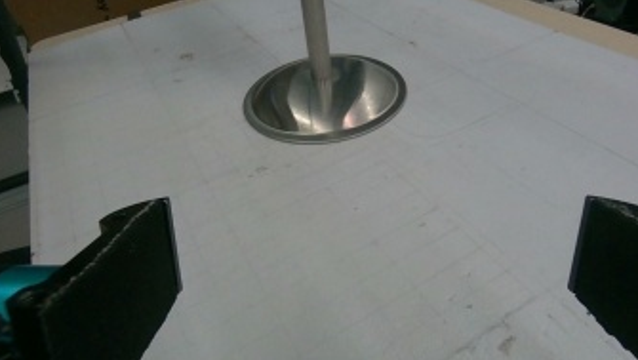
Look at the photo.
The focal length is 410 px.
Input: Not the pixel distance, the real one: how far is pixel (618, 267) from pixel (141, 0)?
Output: 178.1 cm
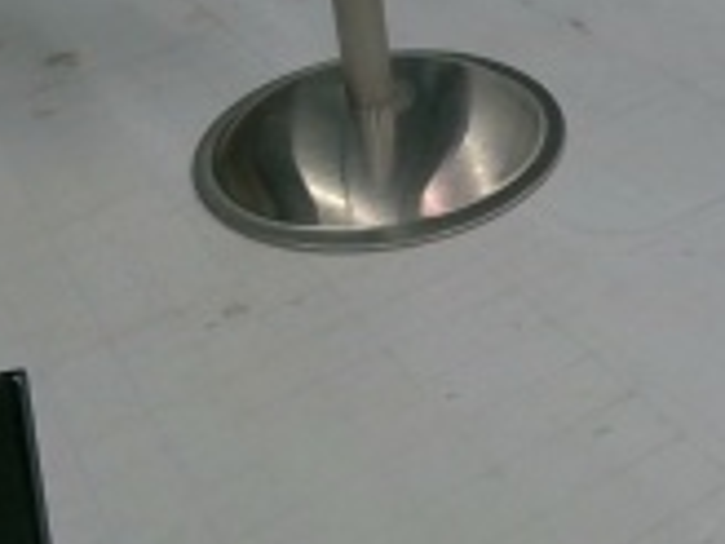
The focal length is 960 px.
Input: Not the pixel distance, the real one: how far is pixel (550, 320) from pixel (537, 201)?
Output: 6.6 cm
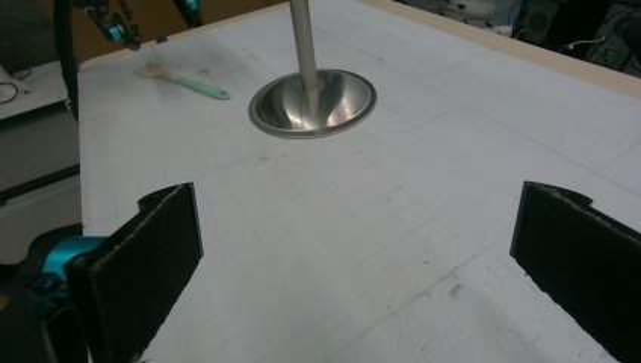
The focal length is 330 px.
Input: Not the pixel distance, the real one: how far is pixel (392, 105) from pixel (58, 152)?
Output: 160.7 cm
